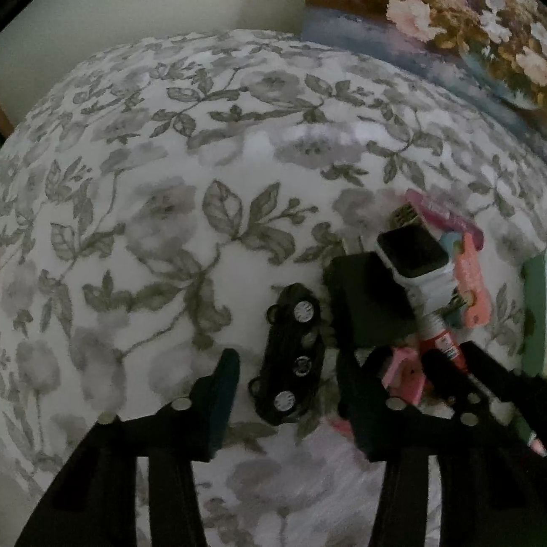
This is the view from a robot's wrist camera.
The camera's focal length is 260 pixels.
Ignore everything else; how wide is the small black toy car? No need to be exact. Say it as you would aloud.
Thirty millimetres
What distance separates the floral cloth at (187, 177) from the camera? No need to be exact. Say it as you would aloud.
One hundred seventy-one millimetres
Depth of the small black toy car from the viewer? No need to be exact. Say it as you would aloud.
One hundred seventeen millimetres
